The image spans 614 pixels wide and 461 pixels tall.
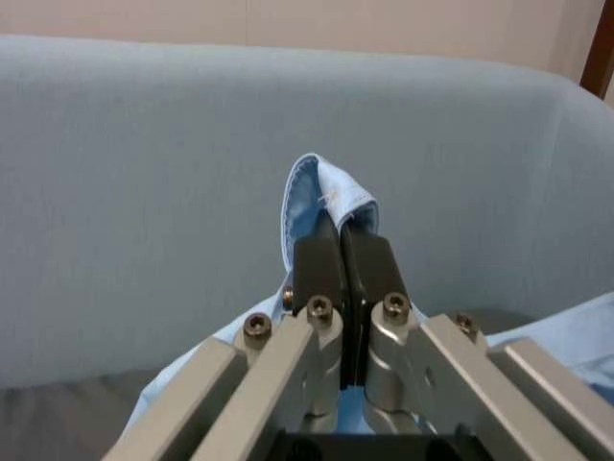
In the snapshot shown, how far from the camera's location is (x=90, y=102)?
41.4 cm

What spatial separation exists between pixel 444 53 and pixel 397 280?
65.5 cm

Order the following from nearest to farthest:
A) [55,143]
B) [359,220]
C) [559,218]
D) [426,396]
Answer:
[426,396]
[359,220]
[55,143]
[559,218]

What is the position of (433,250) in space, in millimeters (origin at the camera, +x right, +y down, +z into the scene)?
(257, 25, 610)

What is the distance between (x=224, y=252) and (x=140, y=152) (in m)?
0.165

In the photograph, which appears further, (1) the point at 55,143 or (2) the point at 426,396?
(1) the point at 55,143

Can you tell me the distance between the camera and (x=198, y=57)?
44.3 centimetres

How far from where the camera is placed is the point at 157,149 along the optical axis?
446 millimetres

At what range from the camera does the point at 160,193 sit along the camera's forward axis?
463 mm

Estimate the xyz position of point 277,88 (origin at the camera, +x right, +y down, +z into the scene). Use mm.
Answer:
(-38, -162, 463)

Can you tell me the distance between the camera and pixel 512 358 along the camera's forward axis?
73 mm

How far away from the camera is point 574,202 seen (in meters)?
0.562

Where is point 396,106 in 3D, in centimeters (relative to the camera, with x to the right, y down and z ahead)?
(15.7, -15.9, 51.6)

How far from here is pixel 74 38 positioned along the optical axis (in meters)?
0.428

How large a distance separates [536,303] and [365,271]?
710 mm

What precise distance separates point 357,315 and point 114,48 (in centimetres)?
47.8

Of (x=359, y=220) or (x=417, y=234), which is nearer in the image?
(x=359, y=220)

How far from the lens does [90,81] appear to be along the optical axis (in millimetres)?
413

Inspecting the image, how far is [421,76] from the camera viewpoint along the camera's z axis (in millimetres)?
521

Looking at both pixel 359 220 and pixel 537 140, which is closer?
pixel 359 220

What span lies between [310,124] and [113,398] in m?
0.445

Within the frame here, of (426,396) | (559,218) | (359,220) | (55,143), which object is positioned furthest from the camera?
(559,218)

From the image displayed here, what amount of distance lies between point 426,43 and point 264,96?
369 mm
